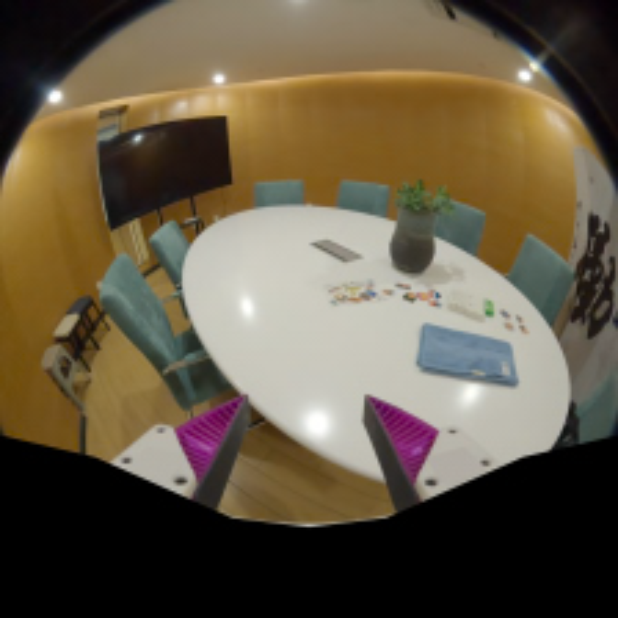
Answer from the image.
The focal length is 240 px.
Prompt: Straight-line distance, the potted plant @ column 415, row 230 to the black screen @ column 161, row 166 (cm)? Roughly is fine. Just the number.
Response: 266

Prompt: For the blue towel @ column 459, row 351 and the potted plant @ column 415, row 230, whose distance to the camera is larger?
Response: potted plant

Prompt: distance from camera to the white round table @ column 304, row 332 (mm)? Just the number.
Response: 723

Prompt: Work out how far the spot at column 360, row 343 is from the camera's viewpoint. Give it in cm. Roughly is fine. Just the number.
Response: 67

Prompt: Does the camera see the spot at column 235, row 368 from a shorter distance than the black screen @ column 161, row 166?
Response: yes

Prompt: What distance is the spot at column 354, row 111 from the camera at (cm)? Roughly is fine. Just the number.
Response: 250

